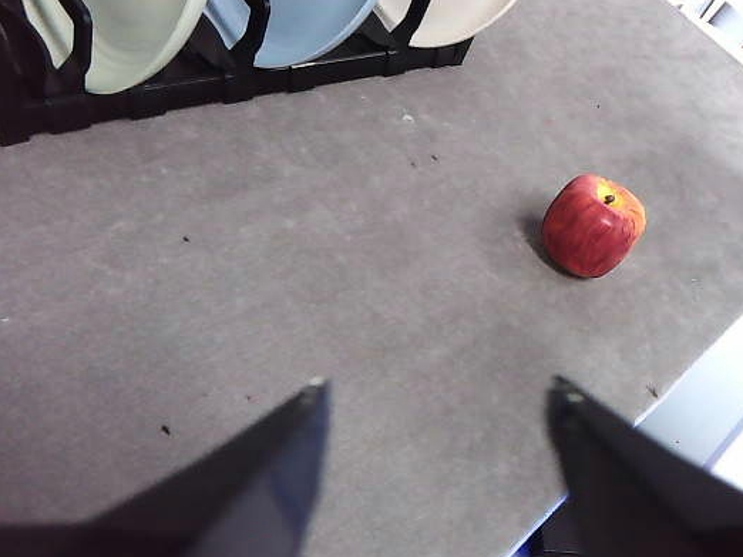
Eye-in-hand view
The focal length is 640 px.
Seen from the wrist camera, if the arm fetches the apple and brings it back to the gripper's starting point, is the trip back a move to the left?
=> Yes
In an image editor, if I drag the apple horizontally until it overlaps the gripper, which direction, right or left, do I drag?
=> Left
